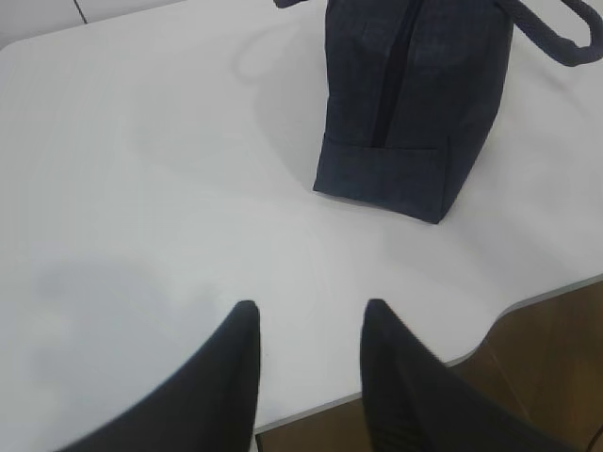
### For the bag at [417, 66], what's the left/right correction for the gripper?
3 inches right

### Is the bag at [417, 66] beyond where the jaws end up after a 12 inches advance along their pointing direction?
no

### For alignment with the bag at [417, 66], how much vertical motion in the tool frame does the gripper need?
2 inches up

